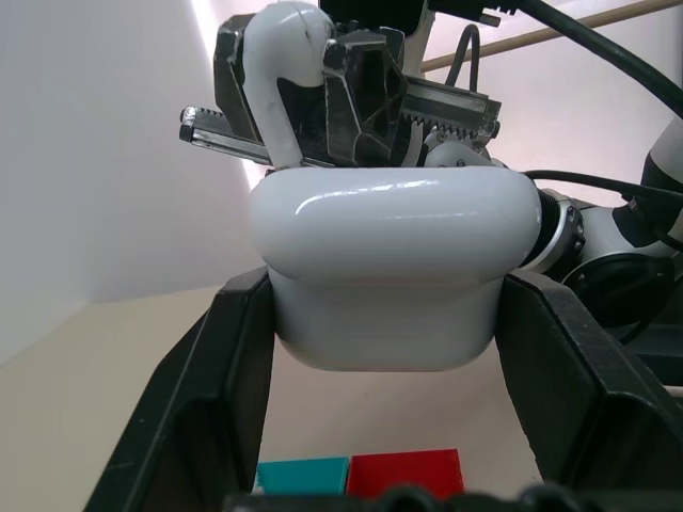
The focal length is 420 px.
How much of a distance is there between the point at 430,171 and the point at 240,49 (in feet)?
0.169

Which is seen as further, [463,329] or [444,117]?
[444,117]

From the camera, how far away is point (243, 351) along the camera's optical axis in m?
0.069

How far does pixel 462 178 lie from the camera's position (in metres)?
0.075

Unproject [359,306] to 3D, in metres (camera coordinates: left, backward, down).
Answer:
(-0.004, -0.086, 0.010)

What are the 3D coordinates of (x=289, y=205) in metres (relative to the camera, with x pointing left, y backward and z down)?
(0.009, -0.073, -0.009)

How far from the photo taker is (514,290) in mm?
84

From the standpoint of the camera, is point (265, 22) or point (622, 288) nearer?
point (265, 22)

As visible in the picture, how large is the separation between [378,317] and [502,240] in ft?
0.098

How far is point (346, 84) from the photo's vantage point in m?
0.097

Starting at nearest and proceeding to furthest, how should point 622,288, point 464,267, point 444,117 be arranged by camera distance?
1. point 464,267
2. point 444,117
3. point 622,288

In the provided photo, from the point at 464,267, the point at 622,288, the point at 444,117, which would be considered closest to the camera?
the point at 464,267

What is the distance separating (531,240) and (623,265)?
0.797 ft

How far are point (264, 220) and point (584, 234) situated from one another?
275 mm

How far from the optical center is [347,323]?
0.088 meters

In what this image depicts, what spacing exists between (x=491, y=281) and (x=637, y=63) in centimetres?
12.7

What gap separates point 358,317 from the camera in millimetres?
88

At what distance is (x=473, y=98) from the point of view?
0.402 feet

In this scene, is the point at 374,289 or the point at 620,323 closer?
the point at 374,289

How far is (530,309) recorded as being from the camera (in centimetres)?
7.8

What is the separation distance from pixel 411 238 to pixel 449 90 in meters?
0.072

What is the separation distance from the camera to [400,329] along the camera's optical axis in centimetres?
8.9

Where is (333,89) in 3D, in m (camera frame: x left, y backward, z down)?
(0.002, -0.098, -0.039)
